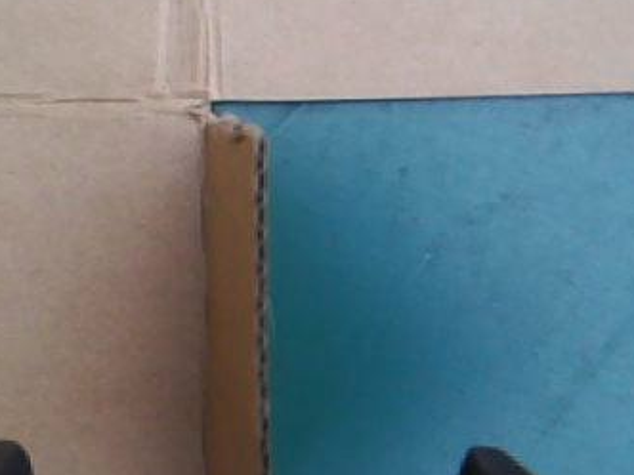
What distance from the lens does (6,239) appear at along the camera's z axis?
8.05 inches

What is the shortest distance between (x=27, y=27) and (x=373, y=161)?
81 mm

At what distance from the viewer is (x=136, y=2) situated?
20.3 cm

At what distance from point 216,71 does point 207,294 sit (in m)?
0.05

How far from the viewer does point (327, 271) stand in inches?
8.12

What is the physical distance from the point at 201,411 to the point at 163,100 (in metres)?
0.07

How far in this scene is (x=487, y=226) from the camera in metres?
0.21

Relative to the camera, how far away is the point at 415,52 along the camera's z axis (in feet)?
0.67

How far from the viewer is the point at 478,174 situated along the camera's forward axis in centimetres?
20.6

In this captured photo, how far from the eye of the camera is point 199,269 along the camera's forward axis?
0.672 ft

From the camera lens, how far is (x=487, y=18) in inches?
8.07

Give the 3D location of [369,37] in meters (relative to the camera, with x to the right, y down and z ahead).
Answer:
(0.011, -0.043, 0.205)

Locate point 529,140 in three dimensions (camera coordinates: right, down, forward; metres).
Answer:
(0.045, -0.021, 0.206)

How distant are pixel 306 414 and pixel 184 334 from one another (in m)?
0.03

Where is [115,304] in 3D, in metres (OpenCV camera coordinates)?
(-0.044, 0.015, 0.205)

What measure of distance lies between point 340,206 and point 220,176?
0.099 feet

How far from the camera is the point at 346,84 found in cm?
20.4

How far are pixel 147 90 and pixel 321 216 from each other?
47 mm
